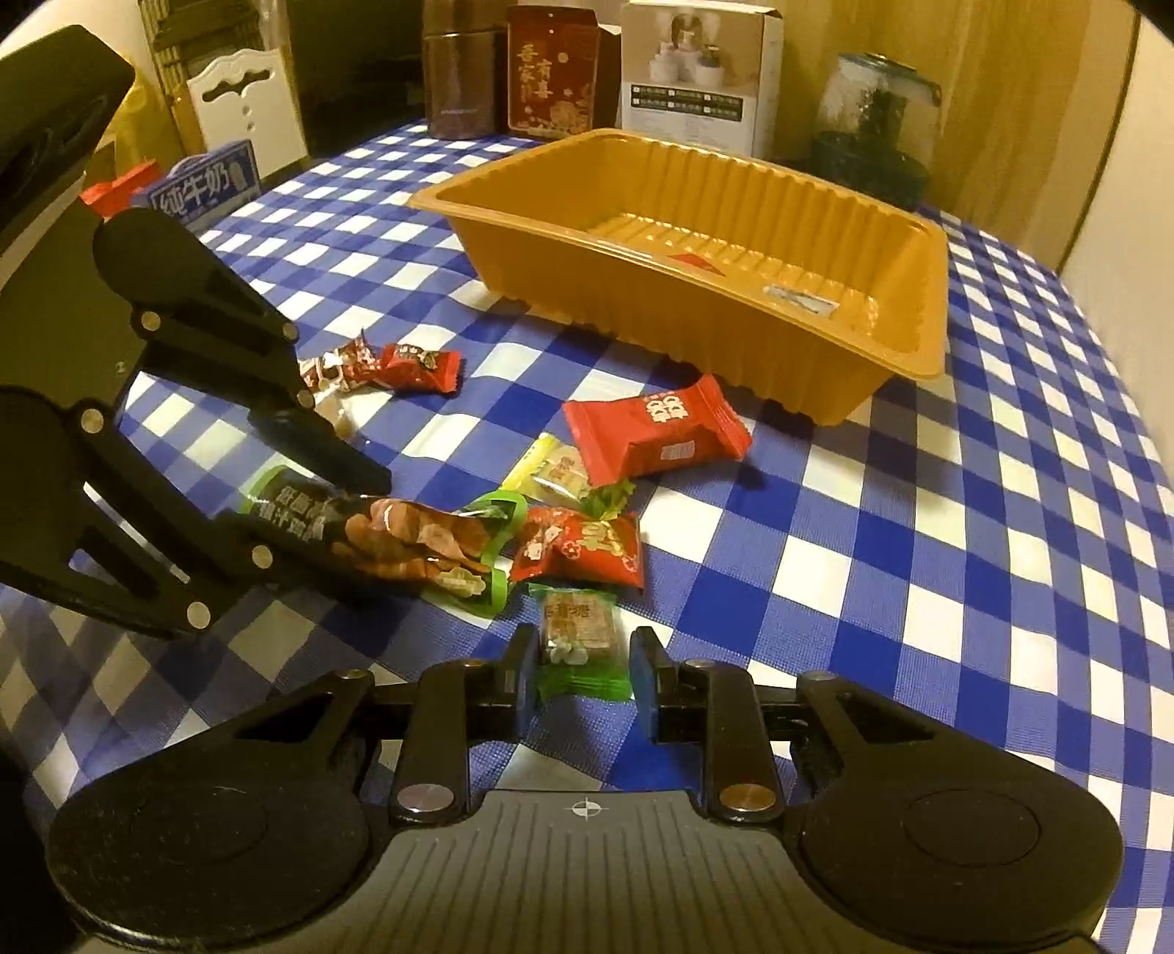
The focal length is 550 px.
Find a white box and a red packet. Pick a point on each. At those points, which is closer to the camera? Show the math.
White box: pixel (698, 74), depth ≈ 38.0 cm
Red packet: pixel (690, 425), depth ≈ 20.3 cm
Depths: 20.3 < 38.0
Closer: red packet
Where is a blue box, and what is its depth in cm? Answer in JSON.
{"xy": [205, 187], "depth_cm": 65.0}
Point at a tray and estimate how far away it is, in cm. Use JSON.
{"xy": [719, 249], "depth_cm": 35.6}
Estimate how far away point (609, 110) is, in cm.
48.9
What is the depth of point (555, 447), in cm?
22.1
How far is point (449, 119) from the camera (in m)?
0.51
